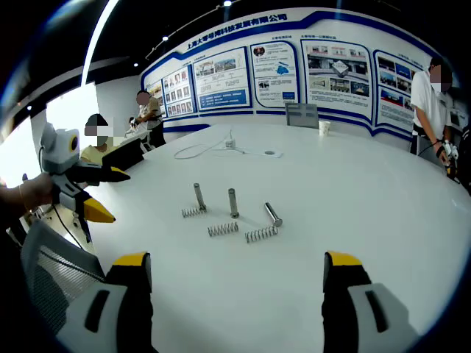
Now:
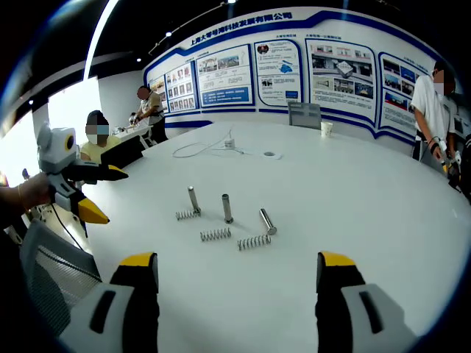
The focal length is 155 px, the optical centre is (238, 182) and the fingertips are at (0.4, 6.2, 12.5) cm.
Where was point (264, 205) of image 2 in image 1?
[268, 200]
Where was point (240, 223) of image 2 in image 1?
[246, 217]
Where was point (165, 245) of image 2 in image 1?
[172, 241]
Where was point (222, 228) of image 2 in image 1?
[229, 222]
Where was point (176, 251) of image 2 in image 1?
[181, 248]
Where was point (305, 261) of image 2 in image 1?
[311, 251]
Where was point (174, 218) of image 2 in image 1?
[180, 215]
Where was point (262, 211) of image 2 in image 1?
[267, 205]
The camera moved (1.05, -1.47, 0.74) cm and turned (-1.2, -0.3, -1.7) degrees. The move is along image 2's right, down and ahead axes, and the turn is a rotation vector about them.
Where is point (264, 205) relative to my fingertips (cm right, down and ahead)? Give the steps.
In image 1: (268, 200)
Lens distortion: small
Corrected for the turn = (268, 200) rotated by (1.2, 0.3, 1.7) degrees = (268, 198)
Disparity in y = 198 − 205 = -7 px, too small to triangulate
Depth ≈ 31.3 cm
Right of the camera ≈ 5.4 cm
Down from the camera ≈ 4.8 cm
From the fingertips = (right, down, depth) − fingertips = (5.4, 4.8, 31.3) − (0.4, 6.2, 12.5) = (5.0, -1.4, 18.8) cm
Between the fingers? no
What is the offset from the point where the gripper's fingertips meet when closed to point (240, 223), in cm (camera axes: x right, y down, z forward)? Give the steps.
In image 1: (246, 217)
Lens distortion: small
Corrected for the turn = (246, 217) rotated by (1.2, 0.3, 1.7) degrees = (246, 214)
Disparity in y = 214 − 223 = -9 px, too small to triangulate
Depth ≈ 27.5 cm
Right of the camera ≈ 0.4 cm
Down from the camera ≈ 7.5 cm
From the fingertips = (right, down, depth) − fingertips = (0.4, 7.5, 27.5) − (0.4, 6.2, 12.5) = (0.0, 1.3, 15.0) cm
Between the fingers? no
